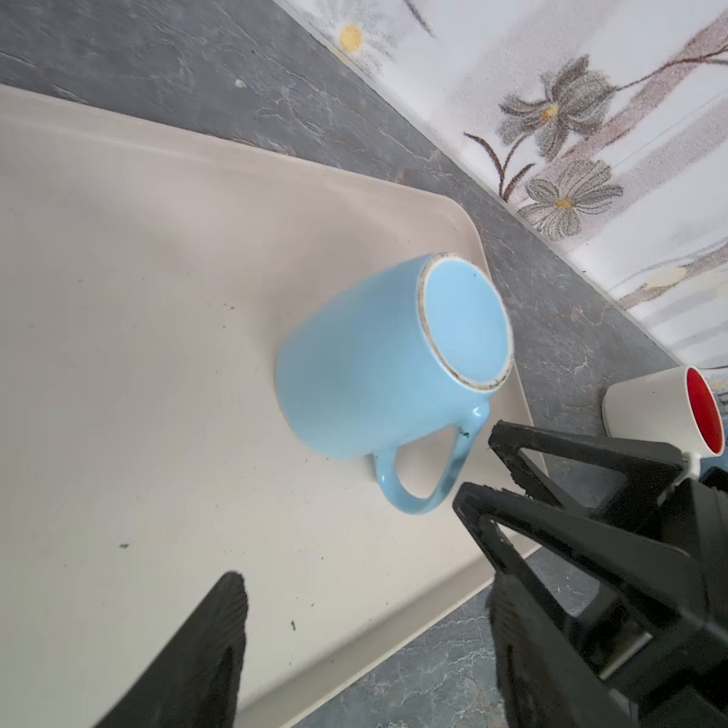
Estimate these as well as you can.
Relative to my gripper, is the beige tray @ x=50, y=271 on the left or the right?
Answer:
Left, no doubt.
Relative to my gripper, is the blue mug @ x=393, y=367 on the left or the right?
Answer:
Right, no doubt.
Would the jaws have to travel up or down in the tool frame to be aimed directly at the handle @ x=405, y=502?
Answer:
Move down.
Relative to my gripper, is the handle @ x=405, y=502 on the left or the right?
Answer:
Right, no doubt.
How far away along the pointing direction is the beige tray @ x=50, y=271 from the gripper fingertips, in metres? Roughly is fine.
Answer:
Estimated 0.11m.
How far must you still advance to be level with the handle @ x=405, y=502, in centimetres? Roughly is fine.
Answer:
That'd be 10cm.
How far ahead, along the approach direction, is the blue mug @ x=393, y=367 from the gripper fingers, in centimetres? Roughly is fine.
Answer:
Close to 8cm.
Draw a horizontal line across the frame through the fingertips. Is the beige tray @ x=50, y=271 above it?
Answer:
Yes.
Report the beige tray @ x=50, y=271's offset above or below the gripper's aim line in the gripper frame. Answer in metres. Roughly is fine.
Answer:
You'd move 0.04m up.
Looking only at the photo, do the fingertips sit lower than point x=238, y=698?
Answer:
No.
